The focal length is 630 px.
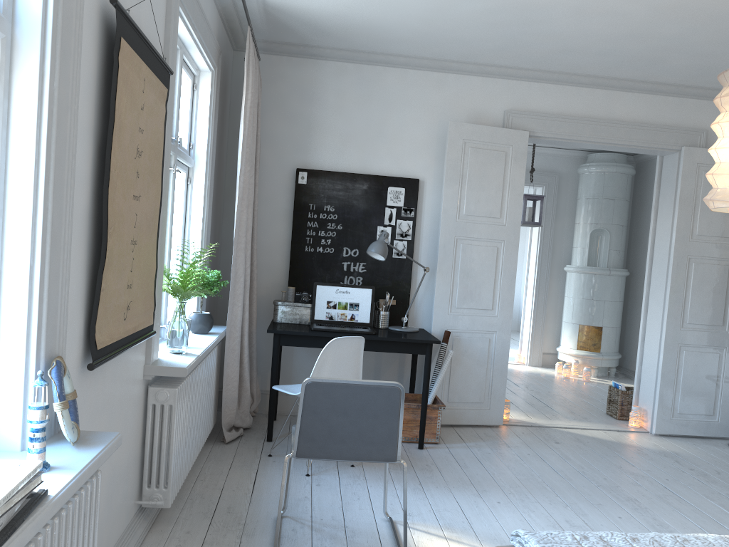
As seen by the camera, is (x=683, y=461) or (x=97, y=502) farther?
(x=683, y=461)

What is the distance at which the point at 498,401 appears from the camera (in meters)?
5.02

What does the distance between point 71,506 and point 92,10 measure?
1376 millimetres

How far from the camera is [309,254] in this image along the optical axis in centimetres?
485

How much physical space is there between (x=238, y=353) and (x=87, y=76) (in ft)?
8.25

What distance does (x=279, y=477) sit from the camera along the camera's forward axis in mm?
3595

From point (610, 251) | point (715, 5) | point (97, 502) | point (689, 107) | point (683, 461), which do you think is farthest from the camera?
point (610, 251)

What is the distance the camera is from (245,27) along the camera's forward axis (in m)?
4.44

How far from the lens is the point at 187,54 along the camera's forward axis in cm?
351

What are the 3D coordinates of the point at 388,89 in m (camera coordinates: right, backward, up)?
(0.18, -4.88, 1.51)

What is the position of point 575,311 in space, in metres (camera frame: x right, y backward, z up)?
(2.60, -7.78, -0.33)

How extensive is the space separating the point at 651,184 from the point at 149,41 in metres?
7.03

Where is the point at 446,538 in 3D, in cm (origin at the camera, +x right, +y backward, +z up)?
(39, -299, -120)

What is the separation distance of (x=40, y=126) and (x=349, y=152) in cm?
346

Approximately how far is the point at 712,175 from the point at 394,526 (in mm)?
2089

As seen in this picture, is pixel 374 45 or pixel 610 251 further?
pixel 610 251

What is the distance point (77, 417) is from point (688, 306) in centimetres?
481

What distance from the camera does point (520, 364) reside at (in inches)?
325

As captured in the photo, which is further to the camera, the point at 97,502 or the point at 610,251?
the point at 610,251

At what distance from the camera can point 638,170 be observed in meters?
8.15

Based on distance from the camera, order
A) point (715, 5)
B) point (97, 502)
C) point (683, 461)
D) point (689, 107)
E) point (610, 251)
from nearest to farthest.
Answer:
point (97, 502)
point (715, 5)
point (683, 461)
point (689, 107)
point (610, 251)

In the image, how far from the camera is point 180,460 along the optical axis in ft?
9.80

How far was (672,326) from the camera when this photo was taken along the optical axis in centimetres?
511
